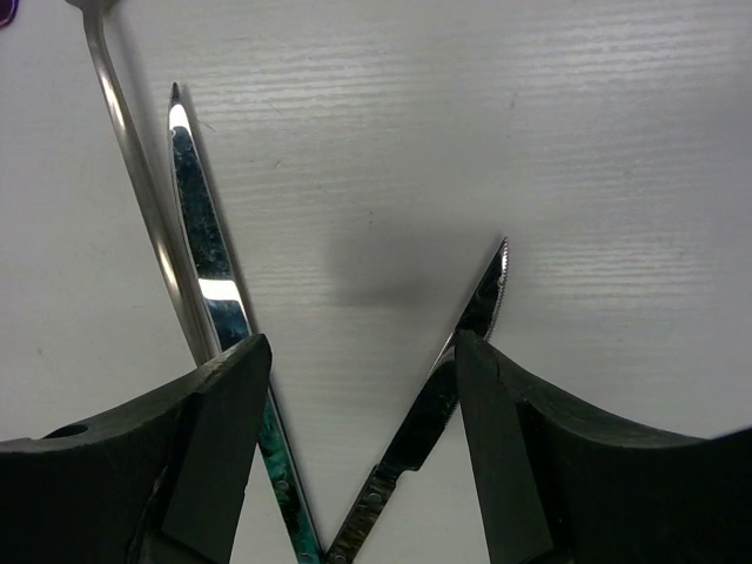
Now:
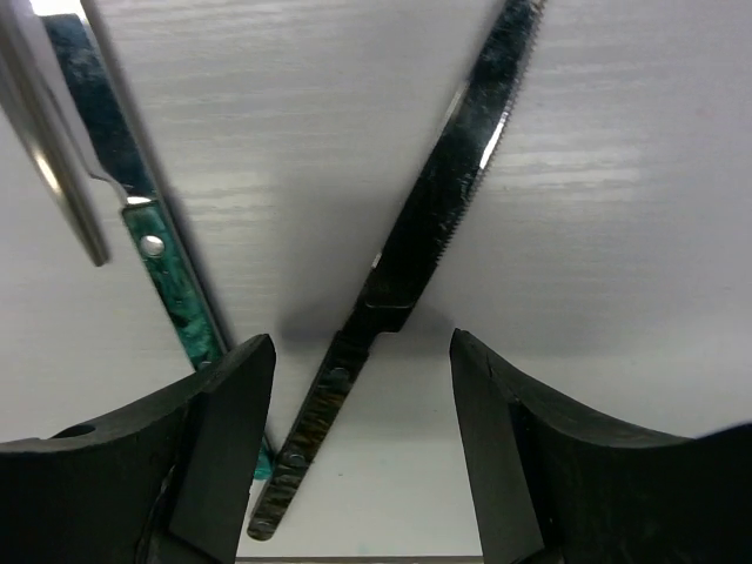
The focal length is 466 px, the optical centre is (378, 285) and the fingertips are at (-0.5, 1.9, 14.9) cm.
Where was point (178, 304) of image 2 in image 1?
[267, 441]
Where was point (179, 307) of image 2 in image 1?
[267, 443]
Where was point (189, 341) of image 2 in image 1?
[271, 466]
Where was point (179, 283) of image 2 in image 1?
[269, 428]
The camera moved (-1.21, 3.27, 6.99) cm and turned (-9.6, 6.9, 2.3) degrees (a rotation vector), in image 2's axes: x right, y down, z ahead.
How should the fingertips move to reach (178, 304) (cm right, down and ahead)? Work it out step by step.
In image 1: (267, 441)
Lens distortion: small
Corrected for the turn = (267, 441) rotated by (9.6, -6.9, -2.3) degrees = (216, 367)
Parallax in y = 367 - 304 = 63 px
Pixels from centre = 367 - 285 = 82 px
Depth = (focal length · move down - pixels from centre · move ahead) / parallax = (466 · 3.27 - 82 · 6.99) / 63 = (1523.82 - 573.18) / 63 = 950.64 / 63 = 15.1 cm
Right of the camera = (x - centre x) · depth / focal length = (178 - 378) · 15.1 / 466 = -6.5 cm
Down from the camera = (y - centre y) · depth / focal length = (304 - 285) · 15.1 / 466 = 0.6 cm
From the fingertips = (right, down, depth) - fingertips = (-6.5, 0.6, 15.1) - (-0.5, 1.9, 14.9) = (-6.0, -1.3, 0.2) cm
Would closing now pinch that exact spot? no
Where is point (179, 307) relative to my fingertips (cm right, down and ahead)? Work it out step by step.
In image 1: (267, 443)
Lens distortion: small
Corrected for the turn = (267, 443) rotated by (9.6, -6.9, -2.3) degrees = (217, 369)
Parallax in y = 369 - 307 = 62 px
Pixels from centre = 369 - 285 = 84 px
Depth = (focal length · move down - pixels from centre · move ahead) / parallax = (466 · 3.27 - 84 · 6.99) / 62 = (1523.82 - 587.16) / 62 = 936.66 / 62 = 15.1 cm
Right of the camera = (x - centre x) · depth / focal length = (179 - 378) · 15.1 / 466 = -6.4 cm
Down from the camera = (y - centre y) · depth / focal length = (307 - 285) · 15.1 / 466 = 0.7 cm
From the fingertips = (right, down, depth) - fingertips = (-6.4, 0.7, 15.1) - (-0.5, 1.9, 14.9) = (-5.9, -1.2, 0.2) cm
Would closing now pinch that exact spot? no
